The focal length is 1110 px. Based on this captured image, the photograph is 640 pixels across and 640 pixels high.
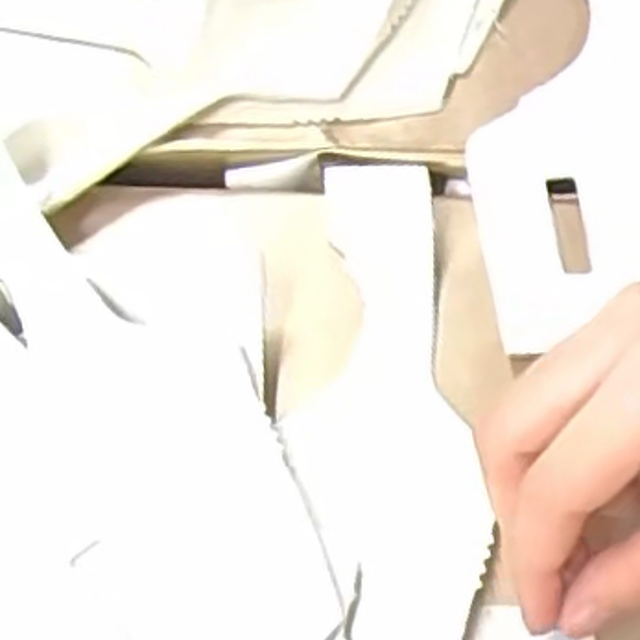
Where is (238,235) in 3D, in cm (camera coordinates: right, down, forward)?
(-2.6, -2.8, 36.0)

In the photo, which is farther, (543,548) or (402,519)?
(402,519)

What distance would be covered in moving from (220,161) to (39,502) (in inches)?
5.11

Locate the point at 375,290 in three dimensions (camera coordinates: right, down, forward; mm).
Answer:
(17, -9, 345)

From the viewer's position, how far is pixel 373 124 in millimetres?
373

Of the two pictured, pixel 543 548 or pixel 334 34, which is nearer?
pixel 543 548

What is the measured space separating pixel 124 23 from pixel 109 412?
5.99 inches

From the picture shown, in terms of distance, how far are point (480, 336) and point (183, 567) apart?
11.5 centimetres

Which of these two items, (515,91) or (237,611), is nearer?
(237,611)

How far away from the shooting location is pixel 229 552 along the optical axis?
0.984 feet

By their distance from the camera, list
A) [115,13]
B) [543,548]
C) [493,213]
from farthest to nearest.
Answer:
[115,13], [493,213], [543,548]

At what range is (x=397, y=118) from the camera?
37.3 centimetres

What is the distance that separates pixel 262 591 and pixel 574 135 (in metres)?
0.181

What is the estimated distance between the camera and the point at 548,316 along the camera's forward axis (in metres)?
0.342

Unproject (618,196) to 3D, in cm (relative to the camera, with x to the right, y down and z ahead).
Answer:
(9.9, -4.1, 36.1)

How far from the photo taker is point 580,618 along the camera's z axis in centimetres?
27.9

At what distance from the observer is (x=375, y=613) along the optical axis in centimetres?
29.8

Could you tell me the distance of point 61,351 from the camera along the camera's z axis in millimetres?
324

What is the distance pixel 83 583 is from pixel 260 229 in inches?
4.91

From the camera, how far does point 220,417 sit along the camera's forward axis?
320mm

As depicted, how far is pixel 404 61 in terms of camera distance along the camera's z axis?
0.378 meters

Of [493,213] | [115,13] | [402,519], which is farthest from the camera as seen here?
[115,13]

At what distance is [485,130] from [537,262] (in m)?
0.049
